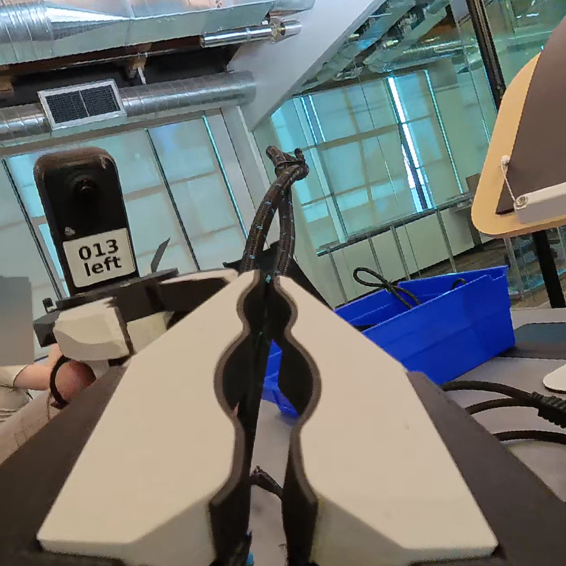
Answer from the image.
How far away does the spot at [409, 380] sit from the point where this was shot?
About 0.092 metres
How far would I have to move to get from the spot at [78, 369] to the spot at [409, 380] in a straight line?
About 0.174 metres
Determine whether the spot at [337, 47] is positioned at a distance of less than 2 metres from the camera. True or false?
False
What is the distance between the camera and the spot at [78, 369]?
About 0.216 metres
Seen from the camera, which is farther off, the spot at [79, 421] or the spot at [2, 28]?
The spot at [2, 28]
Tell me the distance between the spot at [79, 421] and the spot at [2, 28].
About 3.700 metres
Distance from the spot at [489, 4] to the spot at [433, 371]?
About 4.944 metres
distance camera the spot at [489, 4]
About 4.512 metres
